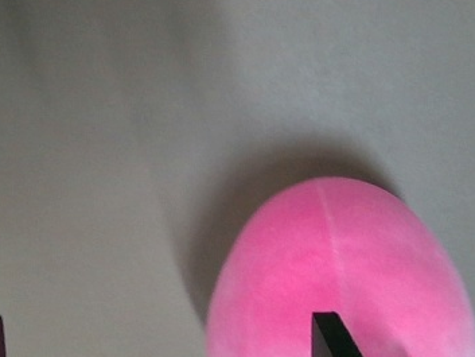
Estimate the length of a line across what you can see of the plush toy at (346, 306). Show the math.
Physical size ≈ 14.3 cm
Endpoints: (207, 338), (461, 281)
Size in pixels = √((461 − 207)² + (338 − 281)²) = 260 px
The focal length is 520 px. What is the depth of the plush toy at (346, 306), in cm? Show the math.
Depth = focal length × physical size ÷ size in pixels = 520 × 14.3 ÷ 260 = 28.6 cm
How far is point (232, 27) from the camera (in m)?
0.33
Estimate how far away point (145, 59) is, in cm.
34.1
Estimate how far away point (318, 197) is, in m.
0.29
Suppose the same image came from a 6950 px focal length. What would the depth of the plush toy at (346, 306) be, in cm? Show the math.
Depth = focal length × physical size ÷ size in pixels = 6950 × 14.3 ÷ 260 = 382.2 cm
